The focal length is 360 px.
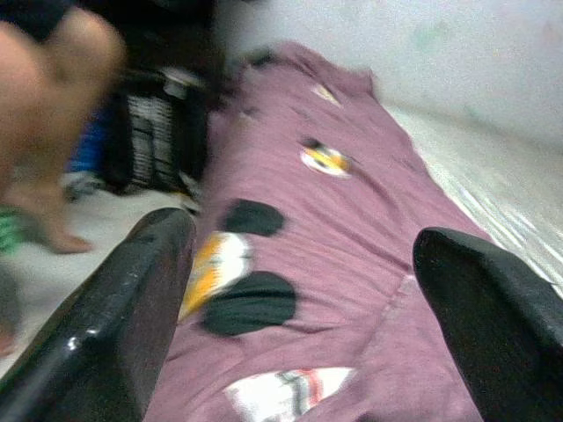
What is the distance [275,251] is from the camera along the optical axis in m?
0.430

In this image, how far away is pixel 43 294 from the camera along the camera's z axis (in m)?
0.821

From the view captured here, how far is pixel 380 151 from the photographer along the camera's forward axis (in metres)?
0.820

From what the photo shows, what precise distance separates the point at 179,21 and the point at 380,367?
0.967m

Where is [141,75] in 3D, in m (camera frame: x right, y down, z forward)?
(-0.408, -0.383, 1.000)

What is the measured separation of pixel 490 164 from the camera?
1060 mm

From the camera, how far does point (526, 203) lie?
849 mm

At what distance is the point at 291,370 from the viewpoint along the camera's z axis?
0.891 ft

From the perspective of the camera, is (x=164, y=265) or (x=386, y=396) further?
(x=386, y=396)

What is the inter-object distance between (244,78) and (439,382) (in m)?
1.112

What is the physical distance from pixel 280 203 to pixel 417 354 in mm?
298

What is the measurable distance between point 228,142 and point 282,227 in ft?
1.366

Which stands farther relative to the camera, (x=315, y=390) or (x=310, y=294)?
(x=310, y=294)

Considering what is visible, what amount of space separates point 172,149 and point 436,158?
794mm

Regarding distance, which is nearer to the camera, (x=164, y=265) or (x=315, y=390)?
(x=164, y=265)

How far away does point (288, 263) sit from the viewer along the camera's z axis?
0.412m

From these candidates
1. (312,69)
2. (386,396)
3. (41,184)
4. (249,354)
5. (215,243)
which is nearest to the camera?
(386,396)

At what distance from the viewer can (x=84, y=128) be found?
0.822 metres

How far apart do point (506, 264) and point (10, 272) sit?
3.438 ft

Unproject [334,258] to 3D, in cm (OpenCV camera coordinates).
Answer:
(6.1, 6.0, 43.9)

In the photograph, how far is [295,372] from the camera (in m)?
0.269

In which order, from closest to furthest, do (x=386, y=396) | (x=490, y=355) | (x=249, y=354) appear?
(x=490, y=355) → (x=386, y=396) → (x=249, y=354)

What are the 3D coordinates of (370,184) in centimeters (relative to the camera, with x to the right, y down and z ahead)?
(15.6, -4.8, 65.2)
